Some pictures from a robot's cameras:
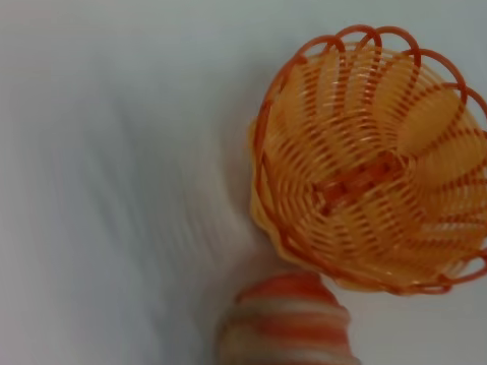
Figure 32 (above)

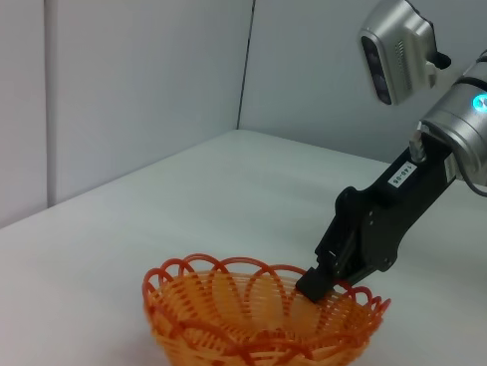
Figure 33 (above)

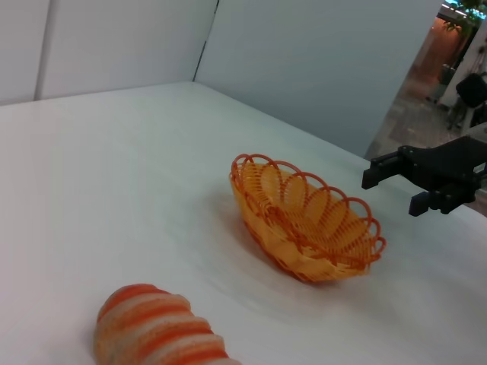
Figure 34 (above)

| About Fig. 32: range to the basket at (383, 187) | 331mm |
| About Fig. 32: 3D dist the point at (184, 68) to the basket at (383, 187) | 122mm |
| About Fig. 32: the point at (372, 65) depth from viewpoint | 339mm |
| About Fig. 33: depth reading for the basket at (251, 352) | 294mm |
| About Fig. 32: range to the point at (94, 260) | 244mm |
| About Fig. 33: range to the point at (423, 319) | 456mm |
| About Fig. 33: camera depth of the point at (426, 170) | 369mm |
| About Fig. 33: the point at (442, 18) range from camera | 783mm |
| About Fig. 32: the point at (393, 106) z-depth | 356mm |
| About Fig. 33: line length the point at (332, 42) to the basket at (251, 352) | 618mm |
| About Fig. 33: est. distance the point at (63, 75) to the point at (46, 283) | 195mm |
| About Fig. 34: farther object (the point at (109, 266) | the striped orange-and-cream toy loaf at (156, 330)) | the point at (109, 266) |
